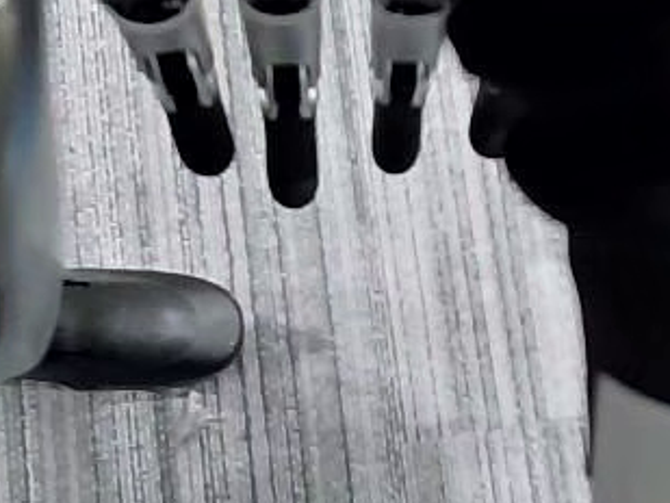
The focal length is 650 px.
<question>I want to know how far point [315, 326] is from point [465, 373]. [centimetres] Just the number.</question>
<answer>11</answer>
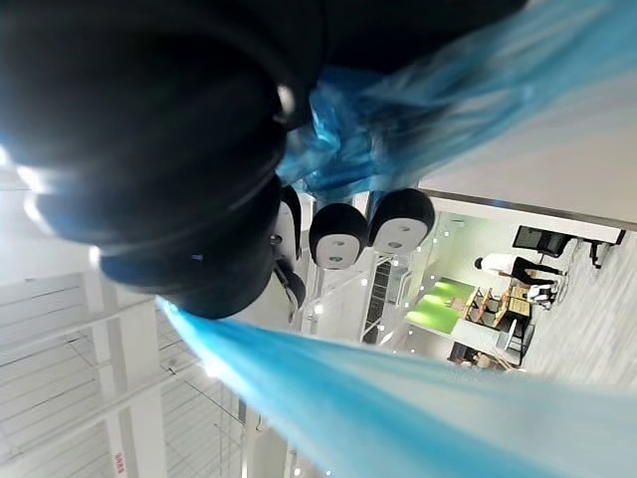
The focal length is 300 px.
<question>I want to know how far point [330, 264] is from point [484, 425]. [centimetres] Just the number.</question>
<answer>8</answer>
